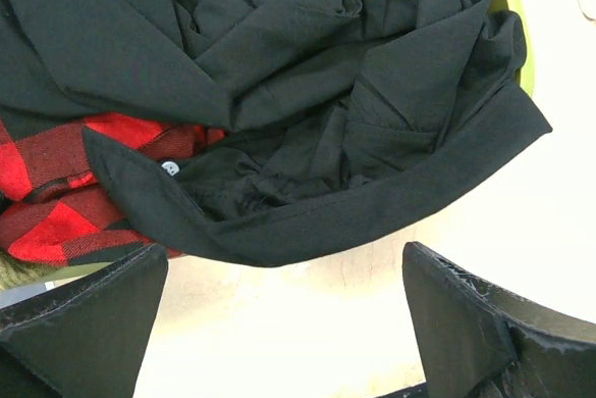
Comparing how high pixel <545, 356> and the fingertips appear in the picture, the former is lower.
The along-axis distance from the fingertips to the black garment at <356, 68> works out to 12.0cm.
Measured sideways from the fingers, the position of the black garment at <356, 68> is 3.8cm to the right.
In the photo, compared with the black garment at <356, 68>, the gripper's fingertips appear lower.
